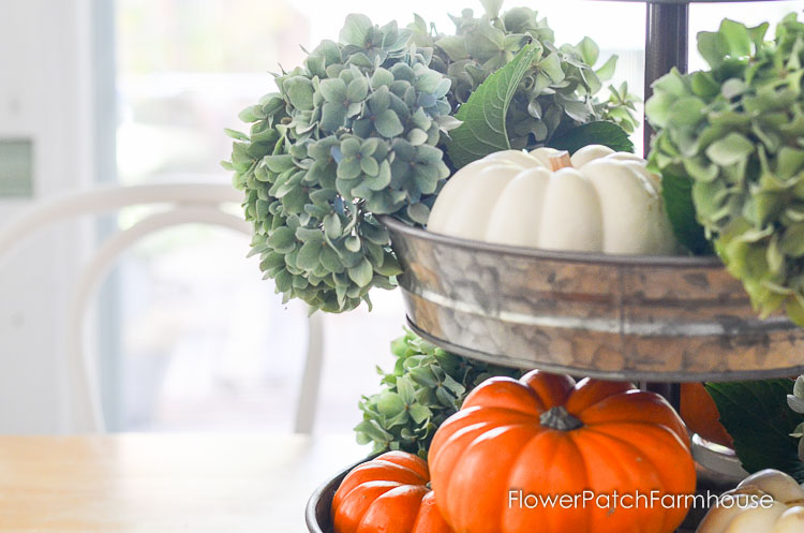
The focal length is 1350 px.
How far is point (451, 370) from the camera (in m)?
0.719
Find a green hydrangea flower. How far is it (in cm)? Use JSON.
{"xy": [343, 163], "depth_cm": 58.4}
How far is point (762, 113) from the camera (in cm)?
49.3
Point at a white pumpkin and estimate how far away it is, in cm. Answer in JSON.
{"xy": [557, 203], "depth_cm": 54.0}
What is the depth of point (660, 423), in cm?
61.2
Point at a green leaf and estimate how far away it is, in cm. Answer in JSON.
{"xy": [488, 113], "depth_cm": 61.6}
